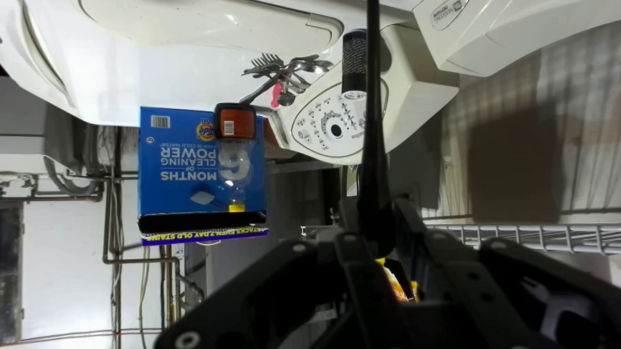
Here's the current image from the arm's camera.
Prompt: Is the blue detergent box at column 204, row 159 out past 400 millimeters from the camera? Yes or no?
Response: Yes.

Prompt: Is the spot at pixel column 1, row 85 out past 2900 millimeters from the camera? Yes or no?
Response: No.

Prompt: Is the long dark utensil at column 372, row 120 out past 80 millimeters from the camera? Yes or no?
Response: Yes.

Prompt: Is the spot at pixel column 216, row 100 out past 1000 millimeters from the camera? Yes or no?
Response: No.

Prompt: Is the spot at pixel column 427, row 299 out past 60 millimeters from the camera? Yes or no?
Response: Yes.

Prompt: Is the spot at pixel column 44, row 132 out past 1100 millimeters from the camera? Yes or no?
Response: Yes.

